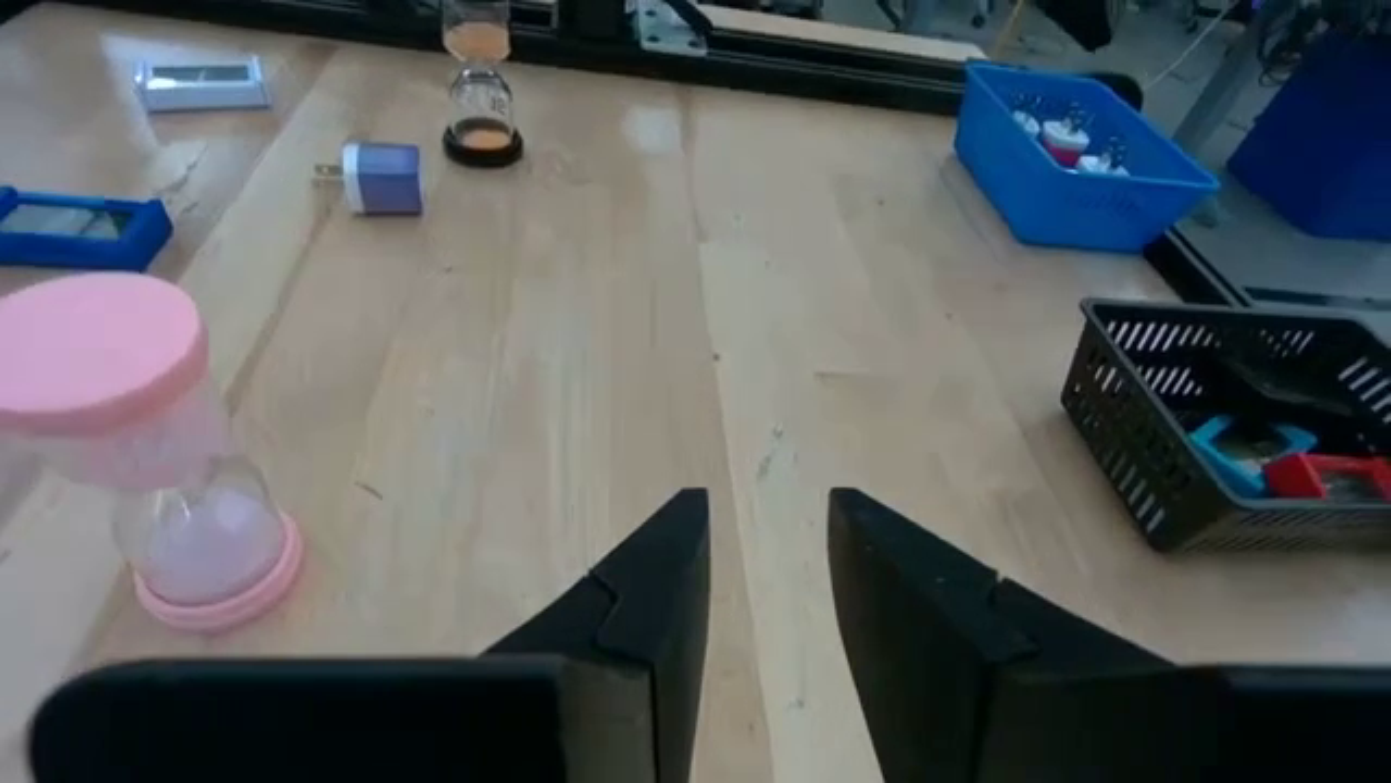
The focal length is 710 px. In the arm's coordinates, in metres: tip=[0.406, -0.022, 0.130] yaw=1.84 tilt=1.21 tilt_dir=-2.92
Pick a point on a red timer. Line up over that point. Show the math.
Red timer: pixel (1350, 479)
Where the gripper would land: below the image
Error right in the image ≈ 0.287 m
Error up in the image ≈ 0.133 m
Image right, in the arm's axes = (cos(yaw), sin(yaw)) = (cos(1.84), sin(1.84)) = (-0.266, 0.964)
Image up, in the arm's axes = (-sin(yaw), cos(yaw)) = (-0.964, -0.266)
Move = error right × image right + error up × image up = 0.287 × (-0.266, 0.964) + 0.133 × (-0.964, -0.266) = (-0.205, 0.241) m
New position = tip + move = (0.406, -0.022) + (-0.205, 0.241) = (0.201, 0.219) m
Distance to move = √((-0.205)² + 0.241²) = 0.316 m
Lined up to begin with (within 0.02 m)? 0.316 ≥ 0.02, so no
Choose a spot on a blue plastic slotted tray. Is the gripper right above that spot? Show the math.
Blue plastic slotted tray: pixel (1066, 207)
Where the gripper would land: below the image
Error right in the image ≈ 0.220 m
Error up in the image ≈ 0.321 m
Image right, in the arm's axes = (cos(yaw), sin(yaw)) = (cos(1.84), sin(1.84)) = (-0.266, 0.964)
Image up, in the arm's axes = (-sin(yaw), cos(yaw)) = (-0.964, -0.266)
Move = error right × image right + error up × image up = 0.220 × (-0.266, 0.964) + 0.321 × (-0.964, -0.266) = (-0.368, 0.127) m
New position = tip + move = (0.406, -0.022) + (-0.368, 0.127) = (0.038, 0.105) m
Distance to move = √((-0.368)² + 0.127²) = 0.389 m
Lined up (within 0.02 m)? 0.389 ≥ 0.02, so no
